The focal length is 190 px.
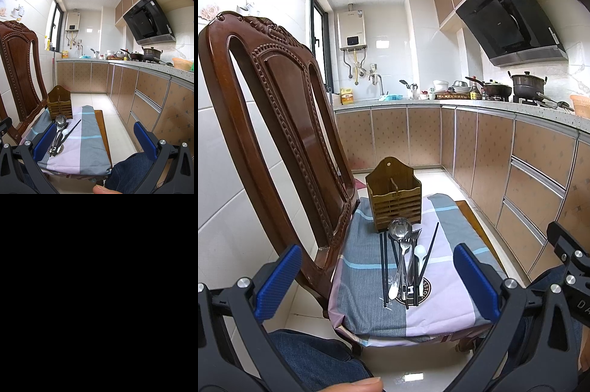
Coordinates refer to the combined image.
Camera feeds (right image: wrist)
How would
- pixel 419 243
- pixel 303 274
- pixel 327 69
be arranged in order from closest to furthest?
pixel 303 274 → pixel 419 243 → pixel 327 69

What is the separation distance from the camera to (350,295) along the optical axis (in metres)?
0.354

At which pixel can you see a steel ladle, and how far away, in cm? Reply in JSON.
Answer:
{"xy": [400, 229], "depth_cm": 54.1}

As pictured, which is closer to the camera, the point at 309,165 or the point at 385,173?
the point at 309,165

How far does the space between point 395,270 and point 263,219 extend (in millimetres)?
321

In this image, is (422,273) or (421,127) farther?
(421,127)

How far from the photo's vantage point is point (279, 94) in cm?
27.1

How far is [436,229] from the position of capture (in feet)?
1.804

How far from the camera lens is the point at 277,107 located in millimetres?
264

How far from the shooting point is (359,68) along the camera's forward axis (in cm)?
208.1

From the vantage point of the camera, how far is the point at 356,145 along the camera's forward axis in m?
2.112

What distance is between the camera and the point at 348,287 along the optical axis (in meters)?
0.372

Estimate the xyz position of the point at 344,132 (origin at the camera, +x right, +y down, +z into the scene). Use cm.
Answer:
(-57.4, -74.8, 202.5)

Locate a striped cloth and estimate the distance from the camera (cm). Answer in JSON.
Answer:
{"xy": [440, 305], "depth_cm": 32.9}

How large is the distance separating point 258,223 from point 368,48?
2.545m

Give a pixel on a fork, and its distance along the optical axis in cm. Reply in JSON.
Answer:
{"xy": [405, 246], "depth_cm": 49.7}

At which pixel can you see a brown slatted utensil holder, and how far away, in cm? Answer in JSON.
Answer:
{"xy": [393, 195], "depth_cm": 52.5}

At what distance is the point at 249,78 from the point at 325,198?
31.9cm

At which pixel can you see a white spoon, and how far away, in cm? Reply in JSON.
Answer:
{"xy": [419, 252], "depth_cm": 47.2}

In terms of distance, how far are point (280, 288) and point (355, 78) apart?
8.917 feet

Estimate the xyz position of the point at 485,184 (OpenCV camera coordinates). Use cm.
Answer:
(67.1, -8.1, 123.6)

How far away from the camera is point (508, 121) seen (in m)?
0.842
